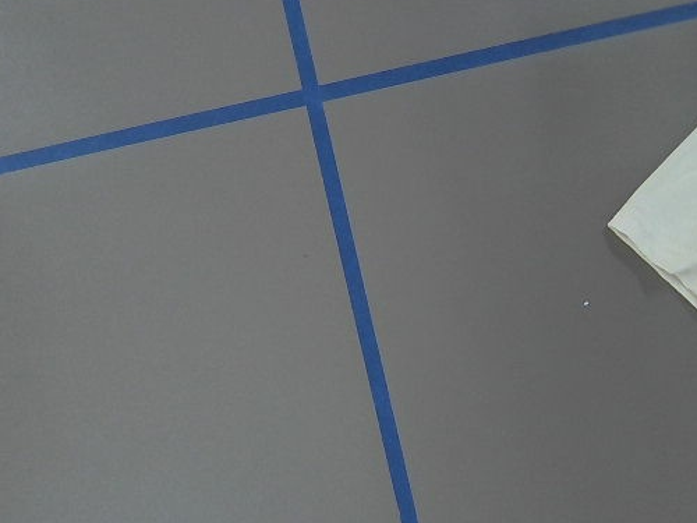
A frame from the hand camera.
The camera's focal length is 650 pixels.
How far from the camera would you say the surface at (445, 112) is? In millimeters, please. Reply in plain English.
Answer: The surface at (445, 112) appears at a camera distance of 387 mm.
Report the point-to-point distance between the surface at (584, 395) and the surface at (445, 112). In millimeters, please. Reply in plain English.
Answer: A string stretched from the surface at (584, 395) to the surface at (445, 112) would measure 189 mm.
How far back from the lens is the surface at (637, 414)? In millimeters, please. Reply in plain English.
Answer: From the viewpoint of this photo, the surface at (637, 414) is 383 mm away.
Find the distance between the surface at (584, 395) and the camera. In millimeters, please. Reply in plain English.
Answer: Seen from the camera, the surface at (584, 395) lies at a depth of 384 mm.
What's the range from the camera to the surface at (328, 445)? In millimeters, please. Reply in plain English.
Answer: From where the picture was taken, the surface at (328, 445) is about 386 mm away.
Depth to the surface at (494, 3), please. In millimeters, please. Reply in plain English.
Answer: The estimated depth of the surface at (494, 3) from the camera is 387 mm.
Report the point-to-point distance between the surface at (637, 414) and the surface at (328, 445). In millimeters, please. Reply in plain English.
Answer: The actual distance between the surface at (637, 414) and the surface at (328, 445) is close to 186 mm.
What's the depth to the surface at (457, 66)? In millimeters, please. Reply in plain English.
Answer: Along the camera's viewing axis, the surface at (457, 66) is 388 mm out.
